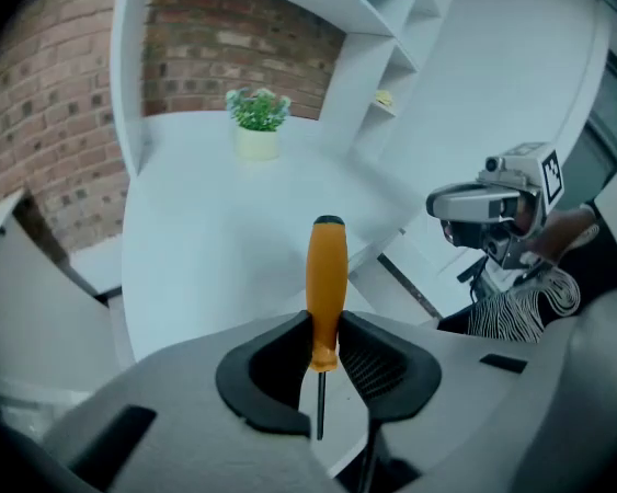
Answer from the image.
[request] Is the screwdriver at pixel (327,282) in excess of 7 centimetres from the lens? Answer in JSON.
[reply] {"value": true}
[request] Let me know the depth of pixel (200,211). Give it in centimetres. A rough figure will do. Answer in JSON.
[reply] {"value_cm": 25}
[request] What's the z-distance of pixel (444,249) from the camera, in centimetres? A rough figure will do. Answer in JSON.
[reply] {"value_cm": 95}
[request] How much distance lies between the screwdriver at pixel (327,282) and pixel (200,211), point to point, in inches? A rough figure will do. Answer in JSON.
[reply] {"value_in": 10}
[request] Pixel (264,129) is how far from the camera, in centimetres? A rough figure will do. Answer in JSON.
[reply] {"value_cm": 37}
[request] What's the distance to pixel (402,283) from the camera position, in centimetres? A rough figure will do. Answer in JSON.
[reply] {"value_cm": 124}
